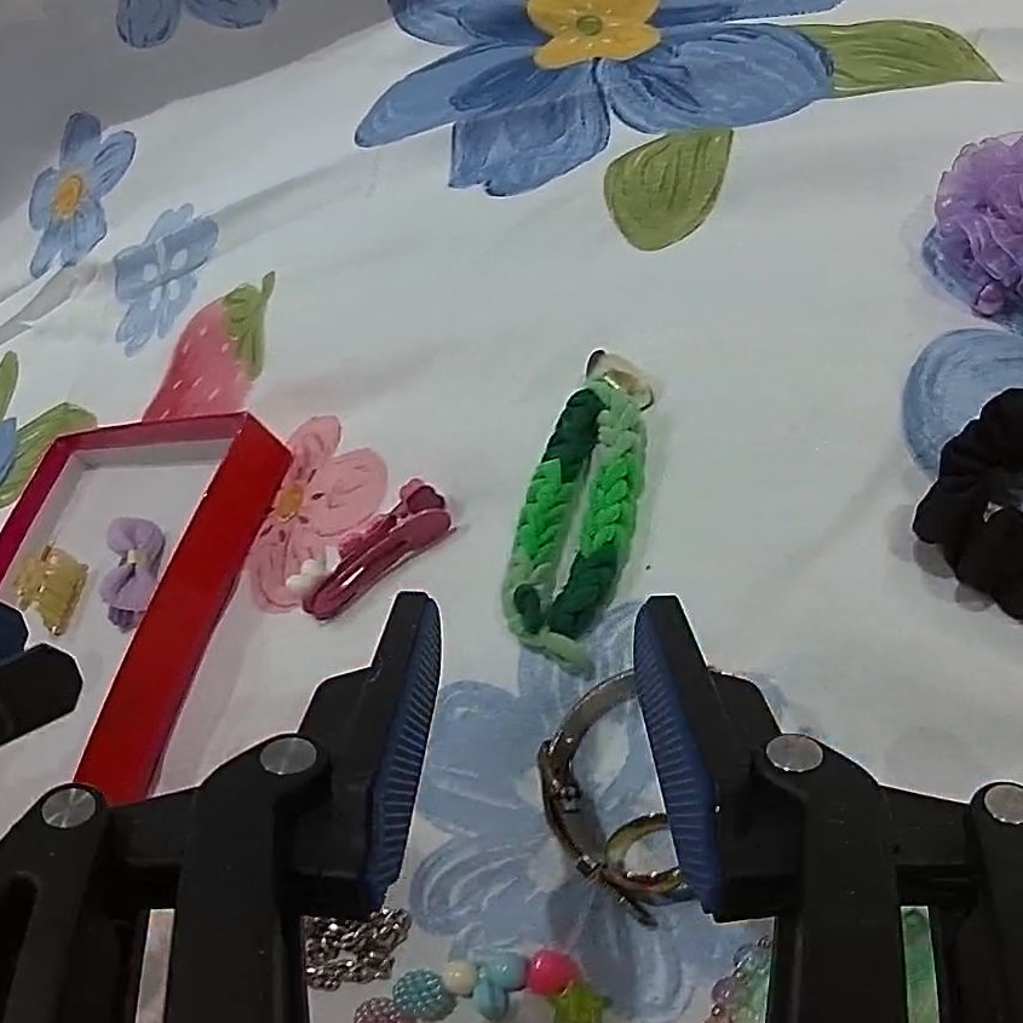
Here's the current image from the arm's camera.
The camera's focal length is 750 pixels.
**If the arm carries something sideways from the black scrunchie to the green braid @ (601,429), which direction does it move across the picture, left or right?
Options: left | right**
left

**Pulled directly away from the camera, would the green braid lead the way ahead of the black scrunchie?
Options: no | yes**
yes

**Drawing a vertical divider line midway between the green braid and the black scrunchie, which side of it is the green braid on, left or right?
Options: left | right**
left

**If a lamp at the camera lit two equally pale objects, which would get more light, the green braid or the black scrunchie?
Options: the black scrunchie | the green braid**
the black scrunchie

